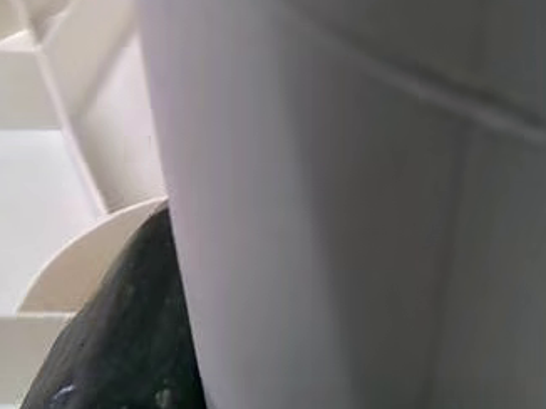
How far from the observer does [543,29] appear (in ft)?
0.14

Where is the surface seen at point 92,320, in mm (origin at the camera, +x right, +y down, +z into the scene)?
(-16, 10, 64)

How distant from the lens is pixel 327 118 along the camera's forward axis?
0.162ft

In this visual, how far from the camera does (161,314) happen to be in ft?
0.21

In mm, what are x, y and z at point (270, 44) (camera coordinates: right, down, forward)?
(0, -12, 48)

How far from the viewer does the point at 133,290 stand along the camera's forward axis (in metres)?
0.07

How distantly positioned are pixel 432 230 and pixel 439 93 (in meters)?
0.01

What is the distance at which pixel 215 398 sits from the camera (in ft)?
0.20

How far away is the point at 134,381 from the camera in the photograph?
0.06m

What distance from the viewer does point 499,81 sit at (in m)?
0.05

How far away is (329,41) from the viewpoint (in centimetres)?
4.6

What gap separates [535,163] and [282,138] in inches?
0.75

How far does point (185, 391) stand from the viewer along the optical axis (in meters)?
0.06

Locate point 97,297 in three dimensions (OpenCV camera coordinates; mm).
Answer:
(-17, 9, 67)
